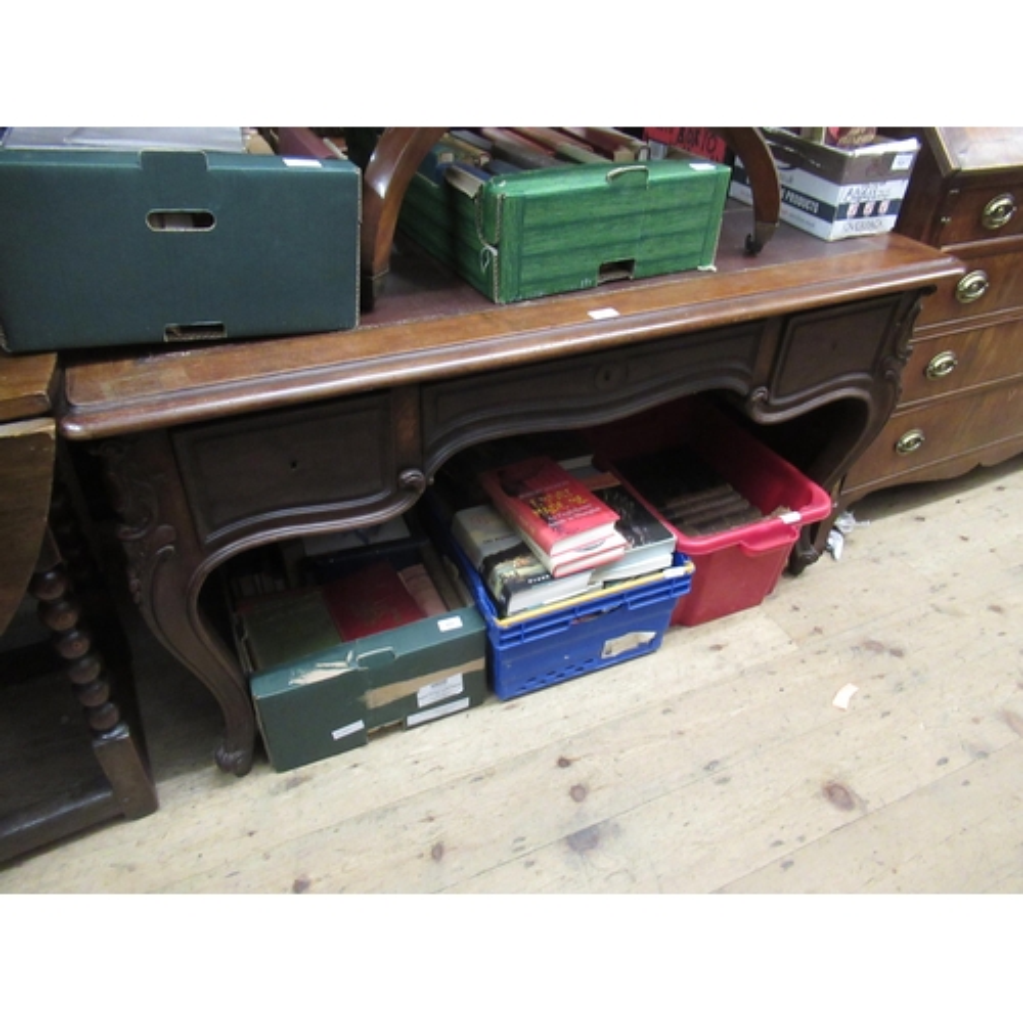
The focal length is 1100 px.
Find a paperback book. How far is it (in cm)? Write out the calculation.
Position in the image: (510, 563)
Endpoints: (453, 518), (565, 598)
Apparent span = sqrt((565 - 453)**2 + (598 - 518)**2) = 138 px
Physical span ~ 22.8 cm
Depth = focal length * physical span / apparent span = 1100 * 22.8 / 138 = 181.7 cm
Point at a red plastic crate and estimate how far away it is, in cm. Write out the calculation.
Position in the image: (753, 477)
Endpoints: (672, 404), (772, 590)
Apparent span = sqrt((772 - 672)**2 + (590 - 404)**2) = 211 px
Physical span ~ 40.1 cm
Depth = focal length * physical span / apparent span = 1100 * 40.1 / 211 = 209.1 cm
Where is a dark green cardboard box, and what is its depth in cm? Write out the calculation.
Position in the image: (567, 221)
Endpoints: (408, 234), (723, 209)
Apparent span = sqrt((723 - 408)**2 + (234 - 209)**2) = 316 px
Physical span ~ 44.9 cm
Depth = focal length * physical span / apparent span = 1100 * 44.9 / 316 = 156.3 cm
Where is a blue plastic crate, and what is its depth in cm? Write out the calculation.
Position in the image: (575, 631)
Endpoints: (487, 649), (688, 592)
Apparent span = sqrt((688 - 487)**2 + (649 - 592)**2) = 209 px
Physical span ~ 35.9 cm
Depth = focal length * physical span / apparent span = 1100 * 35.9 / 209 = 188.9 cm
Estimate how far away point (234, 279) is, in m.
1.395
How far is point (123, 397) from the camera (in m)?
1.347
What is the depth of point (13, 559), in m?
1.376
